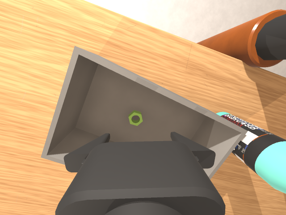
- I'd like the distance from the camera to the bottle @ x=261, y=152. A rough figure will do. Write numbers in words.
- sixteen centimetres
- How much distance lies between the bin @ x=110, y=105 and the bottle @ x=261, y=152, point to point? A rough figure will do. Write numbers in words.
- twenty-four centimetres
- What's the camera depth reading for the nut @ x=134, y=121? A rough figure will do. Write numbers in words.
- twenty-five centimetres
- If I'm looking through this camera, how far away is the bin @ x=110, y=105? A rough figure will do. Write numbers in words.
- twenty-four centimetres
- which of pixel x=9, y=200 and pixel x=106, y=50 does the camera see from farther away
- pixel x=9, y=200
